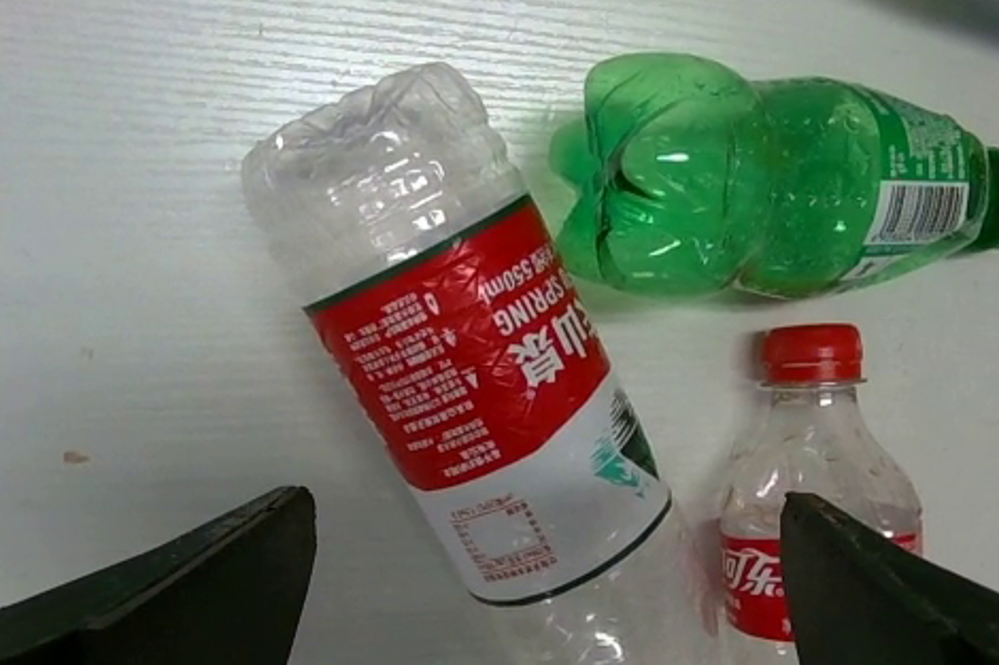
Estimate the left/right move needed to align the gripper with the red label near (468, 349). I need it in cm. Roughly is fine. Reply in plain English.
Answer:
The arm's lateral step to align the jaws with the red label near (468, 349) is 2 cm to the left.
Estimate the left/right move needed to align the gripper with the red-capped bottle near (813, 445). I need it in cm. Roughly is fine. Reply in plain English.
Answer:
The arm's lateral step to align the jaws with the red-capped bottle near (813, 445) is 8 cm to the right.
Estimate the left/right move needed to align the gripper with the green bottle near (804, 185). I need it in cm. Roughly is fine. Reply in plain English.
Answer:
The arm's lateral step to align the jaws with the green bottle near (804, 185) is 6 cm to the right.
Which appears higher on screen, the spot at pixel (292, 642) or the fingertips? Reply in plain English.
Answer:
The fingertips are higher in the photo.
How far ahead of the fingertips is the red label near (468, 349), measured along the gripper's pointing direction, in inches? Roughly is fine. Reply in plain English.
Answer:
In the gripper's forward direction, the gap from the tips to the red label near (468, 349) measures 2 in.
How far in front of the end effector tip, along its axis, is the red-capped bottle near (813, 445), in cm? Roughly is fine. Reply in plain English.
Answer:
In the gripper's forward direction, the gap from the tips to the red-capped bottle near (813, 445) measures 7 cm.
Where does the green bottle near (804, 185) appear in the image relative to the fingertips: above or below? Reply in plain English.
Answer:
In the image, the green bottle near (804, 185) is above the fingertips.
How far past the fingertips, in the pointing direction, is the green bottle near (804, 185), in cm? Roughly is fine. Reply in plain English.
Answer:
Only counting the approach direction, the green bottle near (804, 185) is forward of the fingertip plane by 9 cm.
